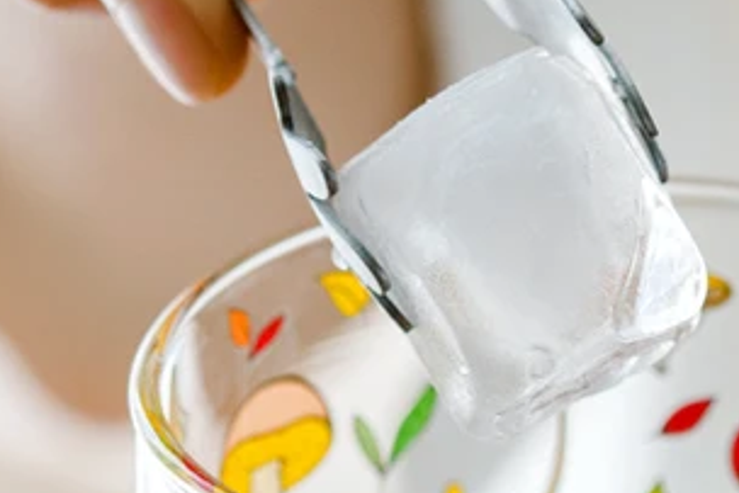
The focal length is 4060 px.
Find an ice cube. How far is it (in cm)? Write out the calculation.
Position in the image: (523, 239)
Opposite edges: (450, 88), (596, 389)
Apparent span = sqrt((596 - 450)^2 + (389 - 88)^2) = 335 px
Actual span ≈ 2.9 cm
Depth = focal length * actual span / apparent span = 4060 * 2.9 / 335 = 35.1 cm
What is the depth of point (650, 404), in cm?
40.1
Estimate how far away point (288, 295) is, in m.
0.371
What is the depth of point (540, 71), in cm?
35.2
